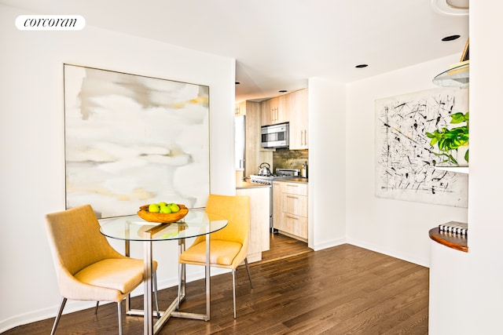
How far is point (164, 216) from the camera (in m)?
2.059
